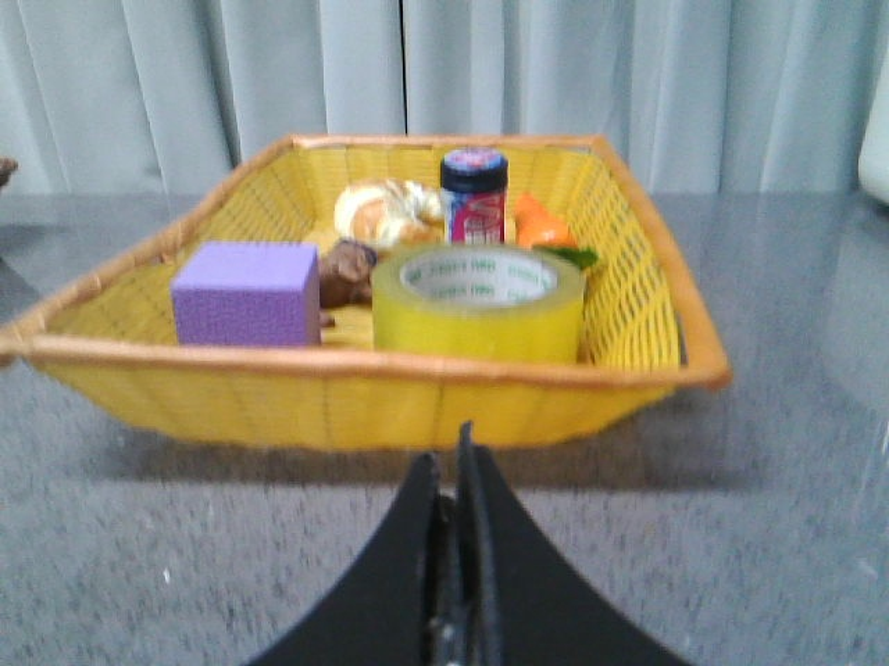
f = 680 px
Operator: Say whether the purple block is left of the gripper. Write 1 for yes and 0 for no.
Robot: 1
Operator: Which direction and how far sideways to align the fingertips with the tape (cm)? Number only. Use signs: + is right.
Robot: -0.5
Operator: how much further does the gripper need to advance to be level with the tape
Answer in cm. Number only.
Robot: 20.1
